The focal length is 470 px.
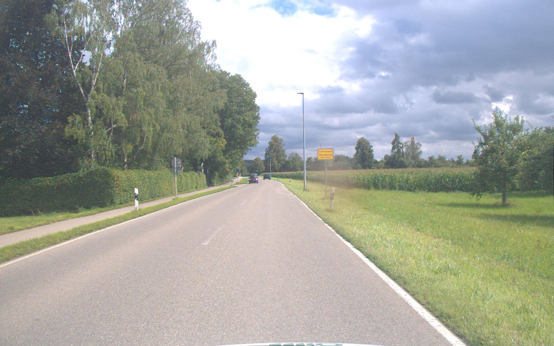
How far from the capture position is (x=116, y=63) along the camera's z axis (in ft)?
116

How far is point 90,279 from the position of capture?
263 inches

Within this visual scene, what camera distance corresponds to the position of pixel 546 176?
19516mm

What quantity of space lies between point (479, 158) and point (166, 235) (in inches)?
839

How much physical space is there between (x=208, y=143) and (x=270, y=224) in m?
51.4

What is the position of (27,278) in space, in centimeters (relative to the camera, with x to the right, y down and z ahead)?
(-385, 156, 707)

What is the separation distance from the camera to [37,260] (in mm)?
8309

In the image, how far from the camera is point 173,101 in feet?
143

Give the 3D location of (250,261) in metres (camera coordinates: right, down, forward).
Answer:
(-0.54, 1.50, 8.06)

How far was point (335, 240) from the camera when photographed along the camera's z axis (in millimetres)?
10703

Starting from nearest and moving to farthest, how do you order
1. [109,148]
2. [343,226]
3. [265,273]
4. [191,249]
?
1. [265,273]
2. [191,249]
3. [343,226]
4. [109,148]

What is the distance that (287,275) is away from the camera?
7.00m

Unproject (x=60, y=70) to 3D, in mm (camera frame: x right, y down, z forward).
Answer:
(-16160, -6933, 34019)

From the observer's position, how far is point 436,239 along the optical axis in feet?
38.7

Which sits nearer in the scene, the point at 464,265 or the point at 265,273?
the point at 265,273

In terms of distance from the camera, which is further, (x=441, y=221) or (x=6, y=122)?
(x=6, y=122)

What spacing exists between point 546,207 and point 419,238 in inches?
675

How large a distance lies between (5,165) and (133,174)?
11571mm

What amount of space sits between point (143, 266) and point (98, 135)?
26.8 m

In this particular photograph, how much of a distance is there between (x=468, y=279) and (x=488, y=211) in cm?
1627

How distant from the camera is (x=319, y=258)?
8400 millimetres

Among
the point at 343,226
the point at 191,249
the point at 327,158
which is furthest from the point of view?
the point at 327,158
